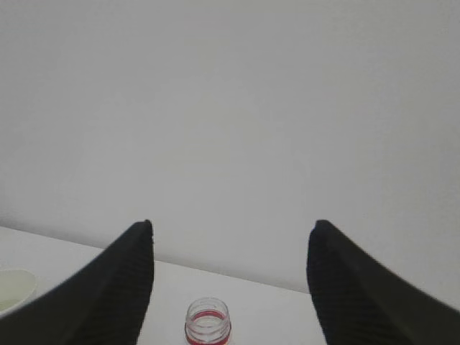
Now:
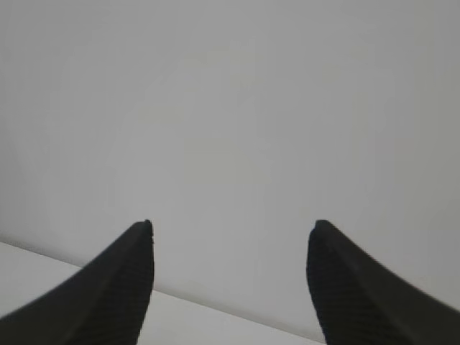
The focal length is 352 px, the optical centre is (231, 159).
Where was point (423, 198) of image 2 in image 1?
[413, 133]
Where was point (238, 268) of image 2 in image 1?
[213, 226]
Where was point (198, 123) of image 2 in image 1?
[157, 62]
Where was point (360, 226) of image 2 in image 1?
[344, 170]
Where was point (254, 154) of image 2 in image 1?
[224, 95]
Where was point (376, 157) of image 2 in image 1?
[362, 90]
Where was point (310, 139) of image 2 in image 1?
[288, 73]
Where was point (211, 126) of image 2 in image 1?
[174, 64]
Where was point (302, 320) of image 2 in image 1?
[283, 276]
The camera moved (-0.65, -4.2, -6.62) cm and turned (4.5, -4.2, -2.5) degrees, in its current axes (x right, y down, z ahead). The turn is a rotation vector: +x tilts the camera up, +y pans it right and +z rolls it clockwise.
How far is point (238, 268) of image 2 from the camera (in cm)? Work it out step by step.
Same point in image 1: (213, 226)
Lens distortion: small
Corrected for the turn = (213, 226) rotated by (-4.5, 4.2, 2.5) degrees = (235, 255)
Shift in y = 255 - 268 = -13 px
Pixels from centre = 255 - 159 = 96 px
Depth = (focal length * move down - pixels from centre * move ahead) / shift = (352 * (-4.2) - 96 * (-6.62)) / (-13) = (-1478.4 - (-635.52)) / (-13) = -842.88 / (-13) = 64.8 cm
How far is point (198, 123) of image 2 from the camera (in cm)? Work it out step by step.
Same point in image 1: (157, 62)
Lens distortion: small
Corrected for the turn = (157, 62) rotated by (-4.5, 4.2, 2.5) degrees = (188, 90)
Shift in y = 90 - 123 = -33 px
Pixels from centre = 90 - 159 = -69 px
Depth = (focal length * move down - pixels from centre * move ahead) / shift = (352 * (-4.2) - (-69) * (-6.62)) / (-33) = (-1478.4 - 456.78) / (-33) = -1935.18 / (-33) = 58.6 cm
